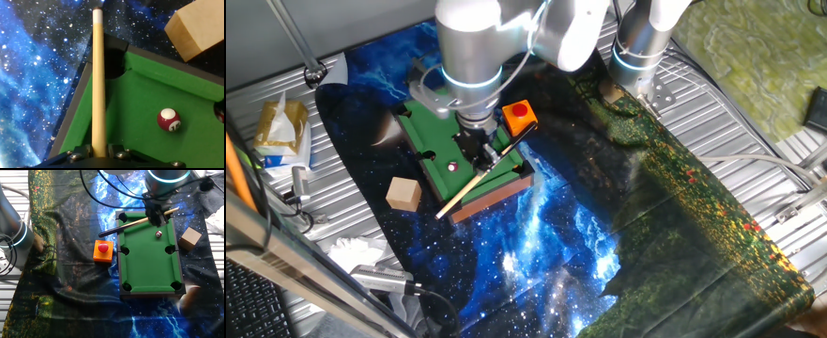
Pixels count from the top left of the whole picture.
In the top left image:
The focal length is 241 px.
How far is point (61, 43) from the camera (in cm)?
34.2
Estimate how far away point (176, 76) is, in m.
0.265
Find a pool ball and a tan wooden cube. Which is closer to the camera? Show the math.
Pool ball: pixel (168, 120), depth ≈ 25.2 cm
Tan wooden cube: pixel (202, 23), depth ≈ 28.4 cm
Depths: 25.2 < 28.4
Closer to the camera: pool ball
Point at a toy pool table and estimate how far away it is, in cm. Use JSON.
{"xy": [209, 159], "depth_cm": 26.9}
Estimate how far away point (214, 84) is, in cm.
26.2
